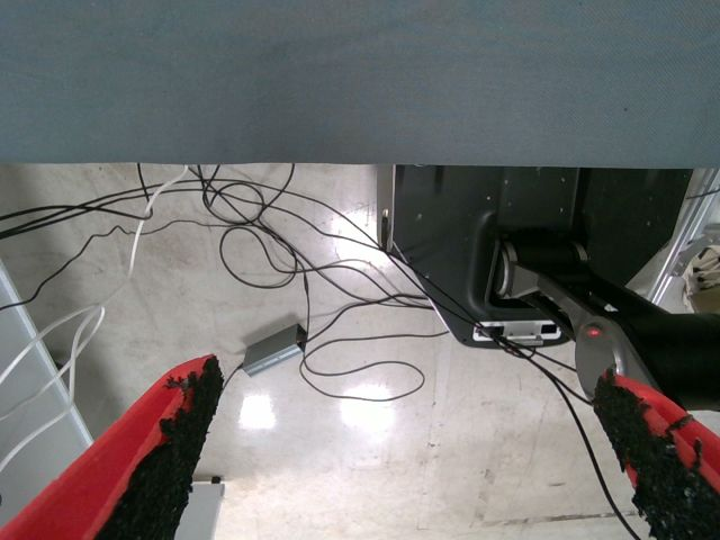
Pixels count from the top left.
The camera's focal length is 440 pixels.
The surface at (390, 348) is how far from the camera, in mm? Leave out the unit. 1597
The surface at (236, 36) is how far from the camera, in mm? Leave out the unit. 204
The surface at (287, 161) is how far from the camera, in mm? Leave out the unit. 236
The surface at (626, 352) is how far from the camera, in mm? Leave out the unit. 538
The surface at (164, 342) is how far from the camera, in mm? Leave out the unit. 1543
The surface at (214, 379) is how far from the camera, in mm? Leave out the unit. 91
